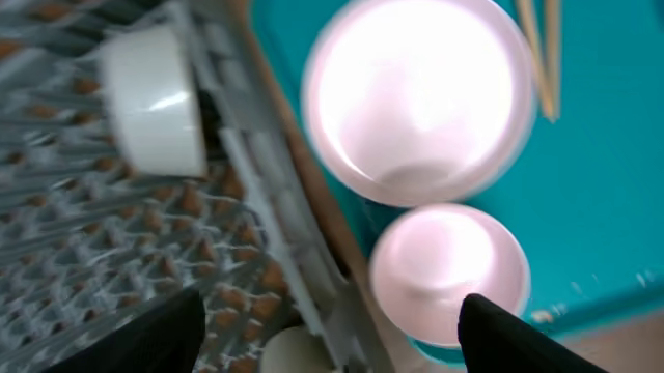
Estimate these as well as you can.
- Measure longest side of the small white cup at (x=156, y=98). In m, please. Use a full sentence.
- The physical length of the small white cup at (x=156, y=98) comes to roughly 0.098 metres.
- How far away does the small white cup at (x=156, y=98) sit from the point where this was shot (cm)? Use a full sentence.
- The camera is separated from the small white cup at (x=156, y=98) by 20.9 centimetres.
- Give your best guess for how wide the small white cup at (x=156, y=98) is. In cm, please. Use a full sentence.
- The estimated width of the small white cup at (x=156, y=98) is 5.6 centimetres.
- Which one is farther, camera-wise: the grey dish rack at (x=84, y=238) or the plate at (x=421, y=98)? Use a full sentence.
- When the grey dish rack at (x=84, y=238) and the plate at (x=421, y=98) are compared by camera distance, the farther is the grey dish rack.
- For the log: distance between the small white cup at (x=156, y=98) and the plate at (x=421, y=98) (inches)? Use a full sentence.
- The distance separating the small white cup at (x=156, y=98) and the plate at (x=421, y=98) is roughly 8.2 inches.
